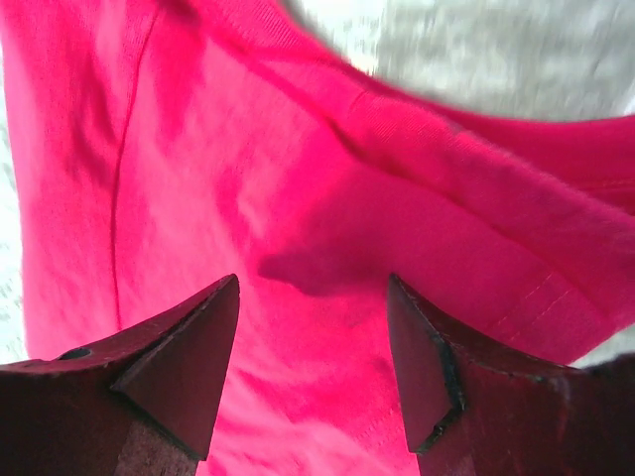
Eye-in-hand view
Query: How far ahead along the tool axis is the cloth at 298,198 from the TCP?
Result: 0.018 meters
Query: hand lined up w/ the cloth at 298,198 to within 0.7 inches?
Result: No
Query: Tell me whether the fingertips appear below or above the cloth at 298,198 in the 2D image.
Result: Below
